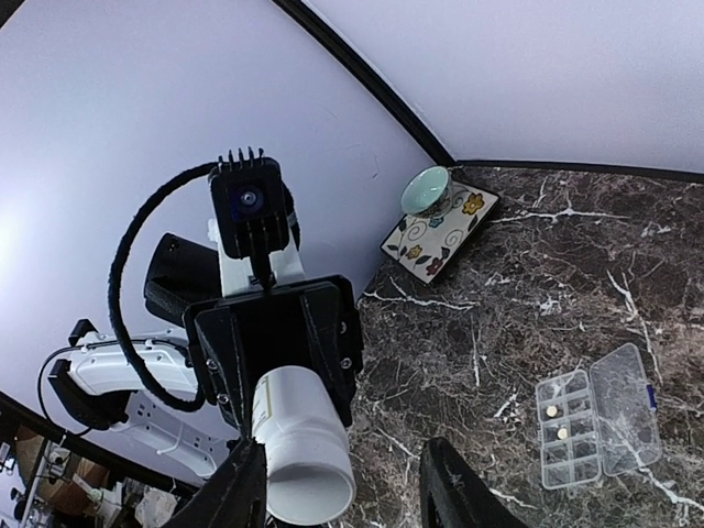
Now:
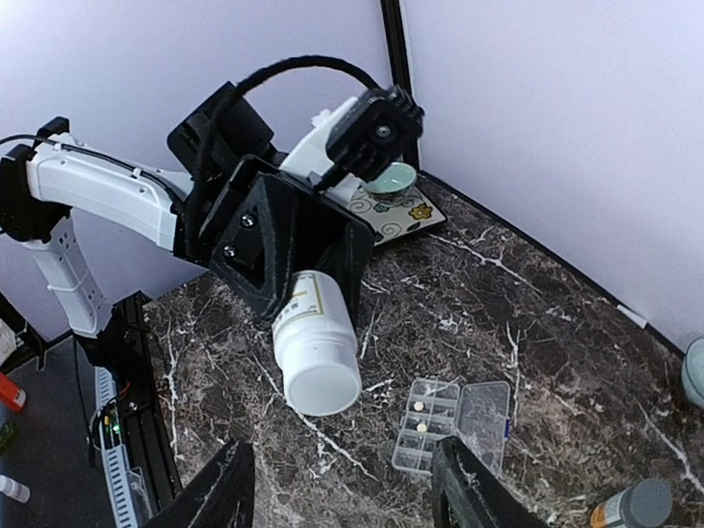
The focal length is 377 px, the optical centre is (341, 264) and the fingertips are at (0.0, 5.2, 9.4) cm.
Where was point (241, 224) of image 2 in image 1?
[209, 373]
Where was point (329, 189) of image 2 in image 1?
[276, 278]
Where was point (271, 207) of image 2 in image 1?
[209, 341]
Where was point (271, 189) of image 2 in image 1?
[204, 325]
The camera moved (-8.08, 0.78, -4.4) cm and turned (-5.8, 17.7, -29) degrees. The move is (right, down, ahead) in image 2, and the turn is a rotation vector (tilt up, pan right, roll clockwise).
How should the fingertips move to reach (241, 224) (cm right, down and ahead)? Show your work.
Match in image 1: (209, 373)
Lens distortion: small
Without the rotation = (209, 373) rotated by (5.8, -17.7, 29) degrees = (29, 228)
Parallax in x = 29 - 241 = -212 px
Pixels from centre = 29 - 341 = -312 px
Depth = (focal length × move right - pixels from centre × move ahead) / parallax = (377 × (-8.08) - (-312) × (-4.4)) / (-212) = (-3046.16 - 1372.8) / (-212) = -4418.96 / (-212) = 20.8 cm
Right of the camera ≈ -5.7 cm
Down from the camera ≈ -2.2 cm
Offset = (right, down, depth) - fingertips = (-5.7, -2.2, 20.8) - (0.0, 5.2, 9.4) = (-5.7, -7.4, 11.4) cm
Would the fingertips close on that exact spot? no
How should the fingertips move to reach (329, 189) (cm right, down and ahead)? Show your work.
Match in image 1: (276, 278)
Lens distortion: small
Without the rotation = (276, 278) rotated by (5.8, -17.7, 29) degrees = (161, 172)
Parallax in x = 161 - 329 = -168 px
Pixels from centre = 161 - 341 = -180 px
Depth = (focal length × move right - pixels from centre × move ahead) / parallax = (377 × (-8.08) - (-180) × (-4.4)) / (-168) = (-3046.16 - 792) / (-168) = -3838.16 / (-168) = 22.8 cm
Right of the camera = (x - centre x) × depth / focal length = (329 - 341) × 22.8 / 377 = -0.7 cm
Down from the camera = (y - centre y) × depth / focal length = (189 - 264) × 22.8 / 377 = -4.5 cm
Offset = (right, down, depth) - fingertips = (-0.7, -4.5, 22.8) - (0.0, 5.2, 9.4) = (-0.7, -9.7, 13.4) cm
Would the fingertips close on that exact spot? no
